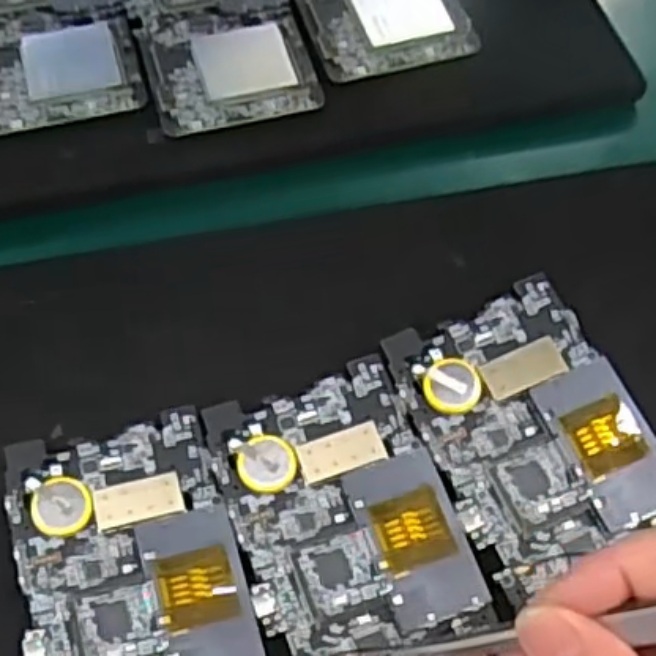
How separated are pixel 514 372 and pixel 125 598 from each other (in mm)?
158

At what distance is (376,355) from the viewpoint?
340 millimetres

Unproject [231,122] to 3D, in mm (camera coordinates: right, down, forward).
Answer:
(-42, -88, 403)

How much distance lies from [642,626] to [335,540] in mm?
108

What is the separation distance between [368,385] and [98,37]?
209mm

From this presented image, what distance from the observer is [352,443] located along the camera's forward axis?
0.323 metres

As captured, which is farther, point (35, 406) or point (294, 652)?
point (35, 406)

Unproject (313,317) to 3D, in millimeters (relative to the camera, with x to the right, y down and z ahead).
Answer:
(-6, -4, 352)

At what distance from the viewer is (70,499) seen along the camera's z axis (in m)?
0.305

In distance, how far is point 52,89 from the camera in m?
0.405

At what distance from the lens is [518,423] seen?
33.2 centimetres

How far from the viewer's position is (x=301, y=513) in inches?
12.39

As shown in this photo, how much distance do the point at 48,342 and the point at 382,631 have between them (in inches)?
6.20

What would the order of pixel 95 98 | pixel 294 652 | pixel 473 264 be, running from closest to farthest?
pixel 294 652
pixel 473 264
pixel 95 98

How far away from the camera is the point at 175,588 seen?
298 mm

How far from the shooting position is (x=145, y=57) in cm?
41.7

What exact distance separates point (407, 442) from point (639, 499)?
8.1 cm

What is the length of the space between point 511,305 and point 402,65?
0.136 m

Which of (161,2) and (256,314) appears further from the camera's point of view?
(161,2)

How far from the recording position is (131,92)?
1.336ft

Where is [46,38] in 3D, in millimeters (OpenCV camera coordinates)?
(-126, -129, 417)

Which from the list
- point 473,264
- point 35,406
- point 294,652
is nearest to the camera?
point 294,652

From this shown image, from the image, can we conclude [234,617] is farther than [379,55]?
No
